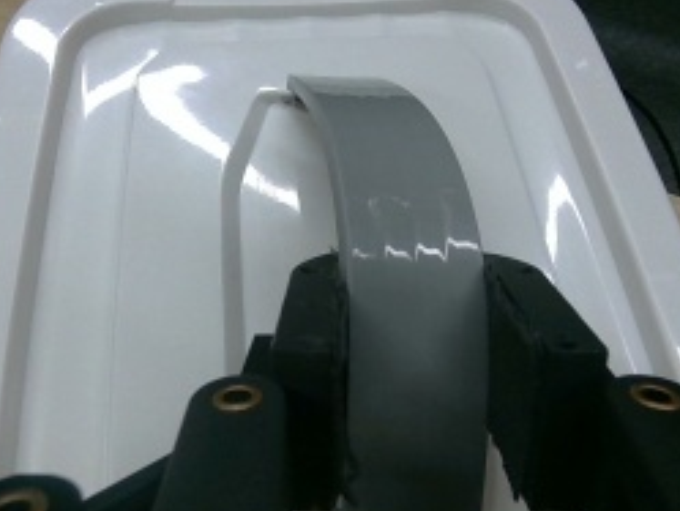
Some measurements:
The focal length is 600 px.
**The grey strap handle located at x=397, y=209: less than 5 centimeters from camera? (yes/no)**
No

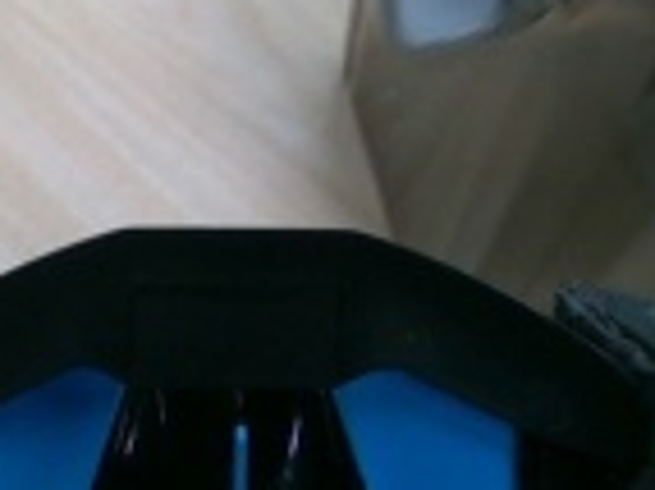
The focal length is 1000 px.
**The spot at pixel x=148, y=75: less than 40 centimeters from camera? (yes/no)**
Yes

